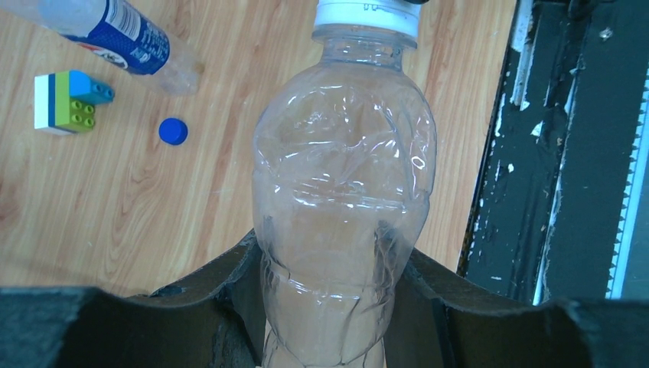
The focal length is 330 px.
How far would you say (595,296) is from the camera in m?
0.289

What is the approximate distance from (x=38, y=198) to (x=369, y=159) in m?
0.500

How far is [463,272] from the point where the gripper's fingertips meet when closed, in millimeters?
219

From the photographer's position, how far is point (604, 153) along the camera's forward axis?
0.298 m

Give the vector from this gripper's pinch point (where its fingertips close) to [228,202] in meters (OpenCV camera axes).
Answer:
(-0.111, 0.000, 0.215)

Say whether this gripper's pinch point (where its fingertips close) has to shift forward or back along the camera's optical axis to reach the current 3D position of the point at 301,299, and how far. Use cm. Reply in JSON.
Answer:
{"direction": "back", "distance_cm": 6.1}

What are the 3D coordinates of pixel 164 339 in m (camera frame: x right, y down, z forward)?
(-0.024, 0.022, 0.047)

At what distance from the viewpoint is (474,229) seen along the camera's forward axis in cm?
31.6

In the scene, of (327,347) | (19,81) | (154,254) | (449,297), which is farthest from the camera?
(19,81)

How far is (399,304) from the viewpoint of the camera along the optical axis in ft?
0.313

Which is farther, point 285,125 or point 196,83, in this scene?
point 196,83

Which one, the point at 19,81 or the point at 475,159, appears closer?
the point at 475,159

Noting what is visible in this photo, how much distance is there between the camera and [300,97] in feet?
0.296

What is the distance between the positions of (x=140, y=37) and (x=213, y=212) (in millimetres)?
182

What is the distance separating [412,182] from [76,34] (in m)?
0.293

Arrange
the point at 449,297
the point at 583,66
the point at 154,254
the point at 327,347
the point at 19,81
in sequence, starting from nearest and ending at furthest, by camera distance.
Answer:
1. the point at 449,297
2. the point at 327,347
3. the point at 583,66
4. the point at 154,254
5. the point at 19,81

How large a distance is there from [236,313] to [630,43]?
0.407m

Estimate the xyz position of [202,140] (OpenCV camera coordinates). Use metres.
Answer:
(-0.146, -0.053, 0.377)

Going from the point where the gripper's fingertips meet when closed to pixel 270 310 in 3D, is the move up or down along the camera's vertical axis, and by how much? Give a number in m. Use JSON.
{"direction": "down", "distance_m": 0.018}

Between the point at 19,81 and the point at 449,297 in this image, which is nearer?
the point at 449,297

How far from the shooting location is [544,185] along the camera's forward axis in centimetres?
30.6

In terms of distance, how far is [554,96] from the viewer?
313 millimetres

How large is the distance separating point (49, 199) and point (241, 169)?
0.854 feet

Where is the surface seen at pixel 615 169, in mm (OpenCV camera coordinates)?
(257, -16, 295)

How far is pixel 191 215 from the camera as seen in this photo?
37.1 cm

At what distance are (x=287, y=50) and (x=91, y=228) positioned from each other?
31.4 cm

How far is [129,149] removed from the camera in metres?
0.394
